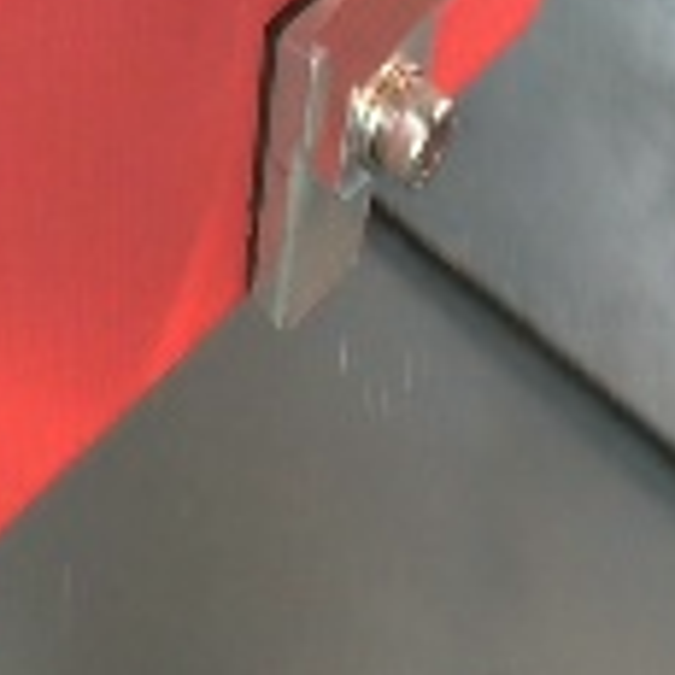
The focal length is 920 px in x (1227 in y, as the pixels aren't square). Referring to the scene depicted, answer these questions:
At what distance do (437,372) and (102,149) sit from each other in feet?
0.85

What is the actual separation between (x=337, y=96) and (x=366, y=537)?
0.681ft

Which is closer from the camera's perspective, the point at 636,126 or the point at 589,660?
the point at 589,660

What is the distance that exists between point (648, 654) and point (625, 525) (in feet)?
0.12

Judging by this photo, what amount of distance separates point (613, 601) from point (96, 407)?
9.43 inches

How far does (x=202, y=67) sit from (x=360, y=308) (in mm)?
251

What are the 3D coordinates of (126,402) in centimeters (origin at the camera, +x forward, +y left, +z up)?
(13.6, 3.2, -0.7)

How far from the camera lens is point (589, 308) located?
0.36 m

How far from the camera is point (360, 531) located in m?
0.32

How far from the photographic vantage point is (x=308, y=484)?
32.3cm

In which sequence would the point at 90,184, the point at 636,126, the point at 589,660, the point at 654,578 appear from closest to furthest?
the point at 90,184 < the point at 589,660 < the point at 654,578 < the point at 636,126

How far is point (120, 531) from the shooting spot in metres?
0.30

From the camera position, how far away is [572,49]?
365 mm

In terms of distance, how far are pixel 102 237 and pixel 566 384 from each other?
0.28m

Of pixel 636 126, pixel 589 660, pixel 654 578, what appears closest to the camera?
pixel 589 660

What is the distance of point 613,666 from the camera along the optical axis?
314mm

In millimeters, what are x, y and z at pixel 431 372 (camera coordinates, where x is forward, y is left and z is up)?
(358, -34, -10)

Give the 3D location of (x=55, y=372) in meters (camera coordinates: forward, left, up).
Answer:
(0.118, 0.037, -0.003)

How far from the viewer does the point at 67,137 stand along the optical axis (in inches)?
3.98

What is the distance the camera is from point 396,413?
34.5 centimetres

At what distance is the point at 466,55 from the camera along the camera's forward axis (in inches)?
7.21

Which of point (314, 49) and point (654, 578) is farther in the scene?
point (654, 578)

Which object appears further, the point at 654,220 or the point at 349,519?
the point at 654,220
